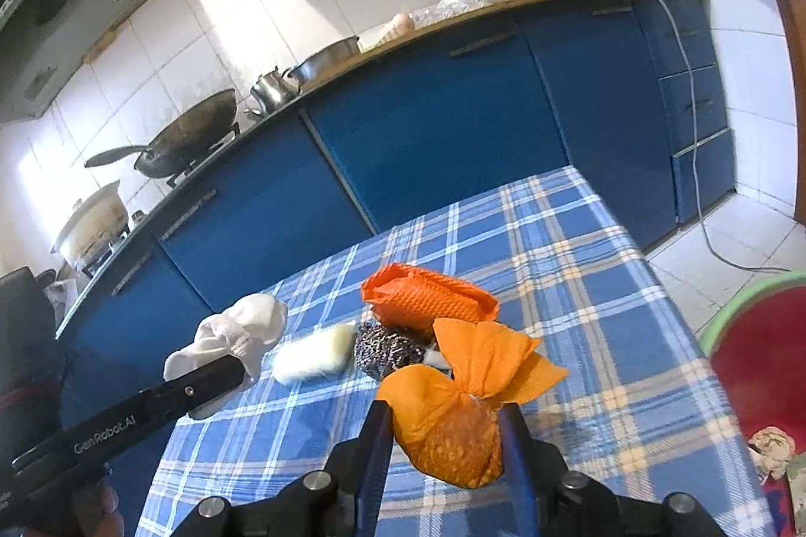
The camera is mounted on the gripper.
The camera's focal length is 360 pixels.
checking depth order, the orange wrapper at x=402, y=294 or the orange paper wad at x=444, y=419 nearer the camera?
the orange paper wad
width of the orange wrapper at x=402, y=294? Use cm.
around 4 centimetres
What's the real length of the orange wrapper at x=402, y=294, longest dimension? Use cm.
around 9 centimetres
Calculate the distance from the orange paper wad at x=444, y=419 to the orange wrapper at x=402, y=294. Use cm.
around 12 centimetres
